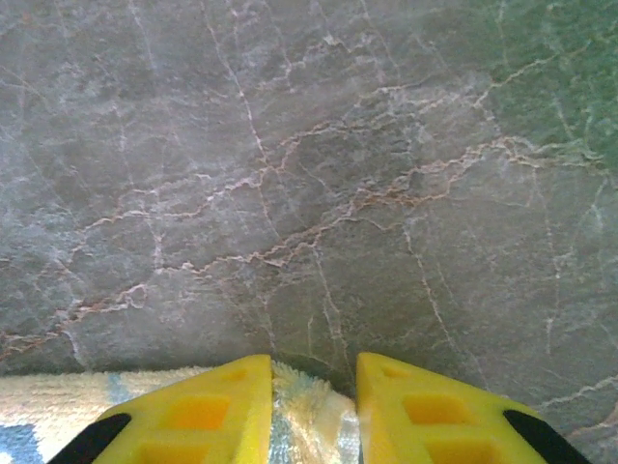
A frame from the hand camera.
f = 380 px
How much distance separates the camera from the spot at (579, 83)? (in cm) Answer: 7.6 cm from the camera.
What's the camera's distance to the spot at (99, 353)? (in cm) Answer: 10.0 cm or so.
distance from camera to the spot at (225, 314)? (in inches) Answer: Close to 3.7 in.
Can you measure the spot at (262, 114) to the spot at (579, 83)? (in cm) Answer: Roughly 6.7 cm in a straight line.
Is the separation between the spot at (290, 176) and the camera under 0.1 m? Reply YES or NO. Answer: YES
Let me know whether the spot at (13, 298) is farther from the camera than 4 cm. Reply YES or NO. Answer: YES
